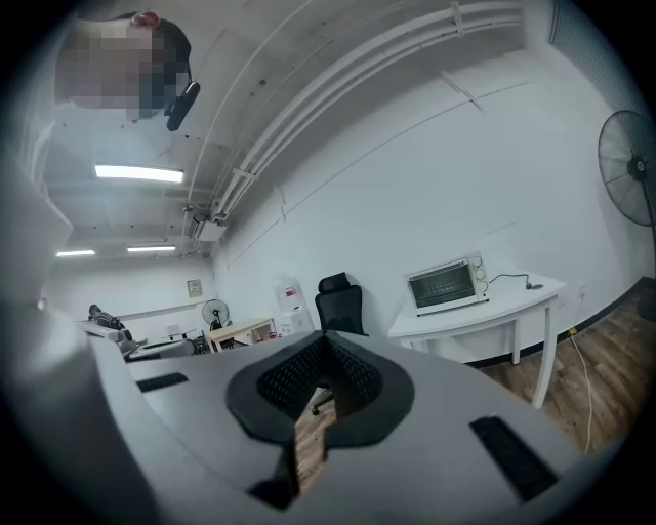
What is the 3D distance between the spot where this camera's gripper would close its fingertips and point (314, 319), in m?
1.87

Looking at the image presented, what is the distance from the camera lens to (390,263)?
125.5cm

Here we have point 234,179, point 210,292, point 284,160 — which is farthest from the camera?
point 210,292

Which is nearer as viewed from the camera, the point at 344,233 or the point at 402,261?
the point at 402,261

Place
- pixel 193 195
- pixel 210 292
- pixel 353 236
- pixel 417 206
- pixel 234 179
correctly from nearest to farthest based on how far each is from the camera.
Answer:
pixel 417 206 → pixel 353 236 → pixel 234 179 → pixel 193 195 → pixel 210 292

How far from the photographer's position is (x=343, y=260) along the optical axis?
152.5cm

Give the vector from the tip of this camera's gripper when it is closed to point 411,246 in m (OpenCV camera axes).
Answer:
(0.673, -0.120, 1.037)

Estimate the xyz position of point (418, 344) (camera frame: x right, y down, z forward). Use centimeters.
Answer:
(76.8, 75.6, 109.2)

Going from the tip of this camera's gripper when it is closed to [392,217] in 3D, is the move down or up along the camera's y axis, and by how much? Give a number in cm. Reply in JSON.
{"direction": "up", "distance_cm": 36.5}

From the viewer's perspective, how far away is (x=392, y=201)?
1212 mm

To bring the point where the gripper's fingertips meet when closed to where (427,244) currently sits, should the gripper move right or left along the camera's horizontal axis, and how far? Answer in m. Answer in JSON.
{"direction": "right", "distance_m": 0.775}

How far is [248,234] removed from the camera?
270.9cm

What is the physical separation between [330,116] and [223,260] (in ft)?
13.06

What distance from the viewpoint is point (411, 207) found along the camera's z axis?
1.12m

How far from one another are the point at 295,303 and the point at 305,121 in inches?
80.87

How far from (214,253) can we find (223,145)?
348.5 cm

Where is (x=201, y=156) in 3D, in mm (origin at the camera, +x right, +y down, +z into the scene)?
(-1546, -1204, 1367)

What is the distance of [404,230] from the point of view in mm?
1169

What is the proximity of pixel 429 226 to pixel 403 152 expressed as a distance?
2.228 ft

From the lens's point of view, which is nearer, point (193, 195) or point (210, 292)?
point (193, 195)

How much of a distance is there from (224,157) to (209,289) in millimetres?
4009

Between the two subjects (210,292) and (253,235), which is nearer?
(253,235)

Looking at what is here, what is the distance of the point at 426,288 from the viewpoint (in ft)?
2.36

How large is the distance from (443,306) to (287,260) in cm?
180.2

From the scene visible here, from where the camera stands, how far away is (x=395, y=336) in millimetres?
692

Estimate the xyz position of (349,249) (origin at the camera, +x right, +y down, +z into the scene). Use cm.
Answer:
(20.2, -5.2, 148.3)

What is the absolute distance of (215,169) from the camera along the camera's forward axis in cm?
217.6
